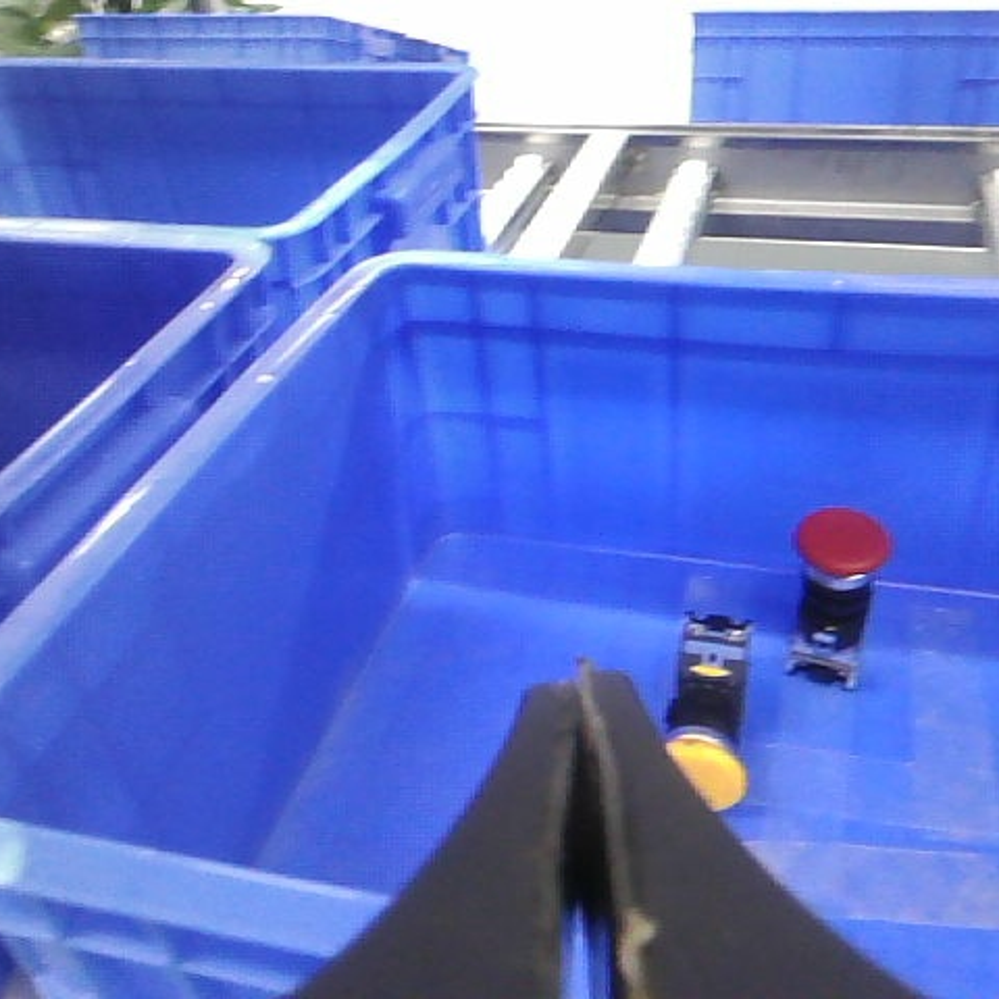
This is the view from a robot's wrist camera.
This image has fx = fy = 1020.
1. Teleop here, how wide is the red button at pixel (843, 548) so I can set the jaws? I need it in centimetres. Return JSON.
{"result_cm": 3.8}
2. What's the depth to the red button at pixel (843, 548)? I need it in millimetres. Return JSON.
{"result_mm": 417}
